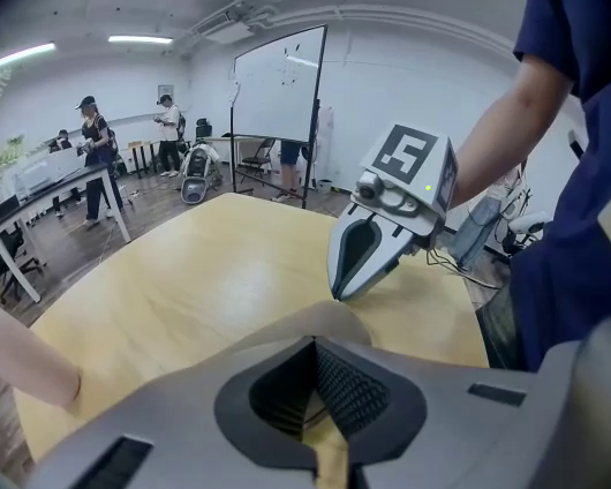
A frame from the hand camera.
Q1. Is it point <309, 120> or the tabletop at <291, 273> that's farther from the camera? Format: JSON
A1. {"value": "point <309, 120>"}

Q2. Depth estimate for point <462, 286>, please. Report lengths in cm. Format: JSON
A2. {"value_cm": 25.2}

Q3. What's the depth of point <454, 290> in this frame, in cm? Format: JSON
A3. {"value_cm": 24.5}

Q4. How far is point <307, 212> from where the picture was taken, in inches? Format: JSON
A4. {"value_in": 16.2}

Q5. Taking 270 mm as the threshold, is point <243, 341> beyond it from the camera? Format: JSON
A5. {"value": false}

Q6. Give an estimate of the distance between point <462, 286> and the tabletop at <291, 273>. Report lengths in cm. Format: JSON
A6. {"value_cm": 31.8}

